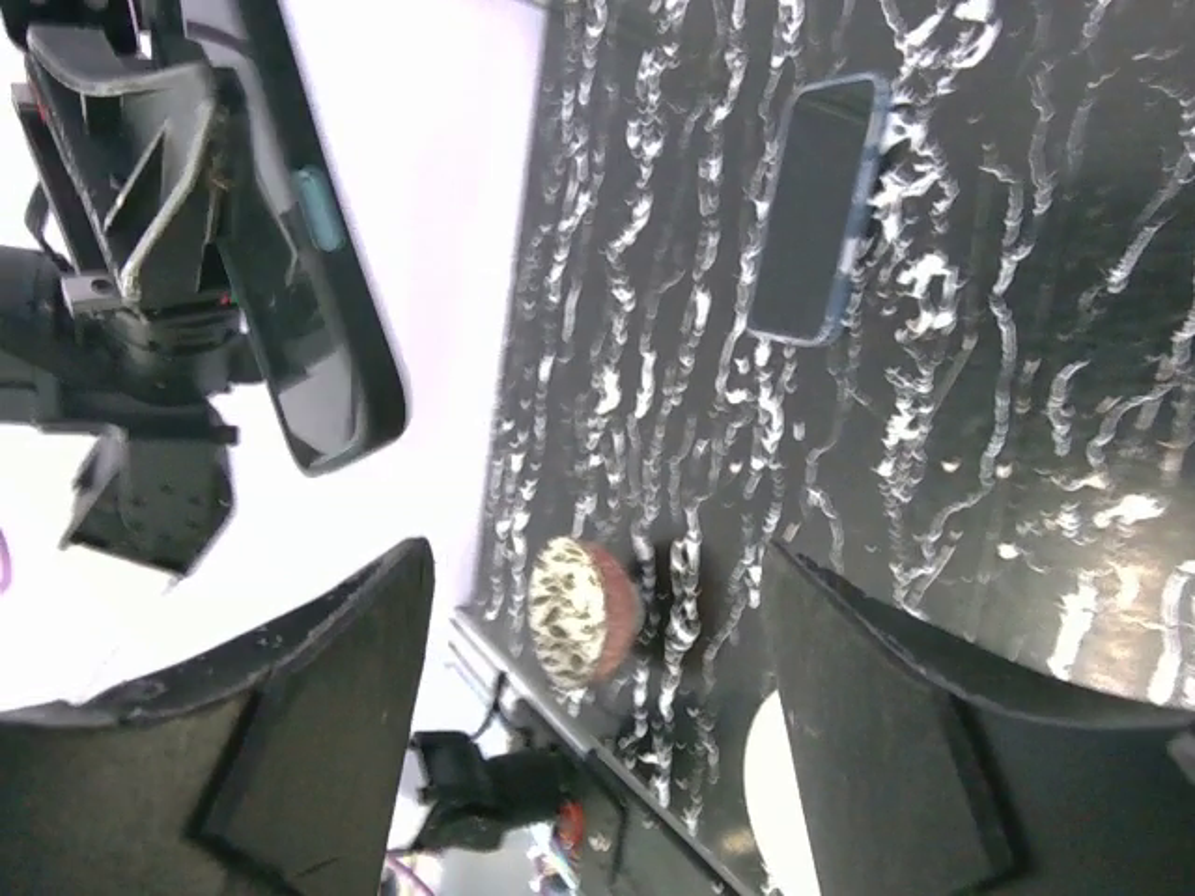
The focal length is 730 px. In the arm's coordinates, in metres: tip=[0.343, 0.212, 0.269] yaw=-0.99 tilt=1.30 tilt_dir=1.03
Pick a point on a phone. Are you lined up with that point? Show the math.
Phone: pixel (835, 120)
Spot straight below the gripper: (1153, 565)
Error right in the picture: about -0.127 m
Error up in the picture: about 0.265 m
Picture right, in the arm's axes = (cos(yaw), sin(yaw)) = (cos(-0.99), sin(-0.99)) = (0.549, -0.836)
Picture up, in the arm's axes = (-sin(yaw), cos(yaw)) = (0.836, 0.549)
Move = error right * picture right + error up * picture up = -0.127 * (0.549, -0.836) + 0.265 * (0.836, 0.549) = (0.152, 0.252) m
Goal = tip + move = (0.343, 0.212) + (0.152, 0.252) = (0.495, 0.464) m
Length of the move = sqrt(0.152^2 + 0.252^2) = 0.294 m
Lined up (within 0.02 m)? 0.294 >= 0.02, so no
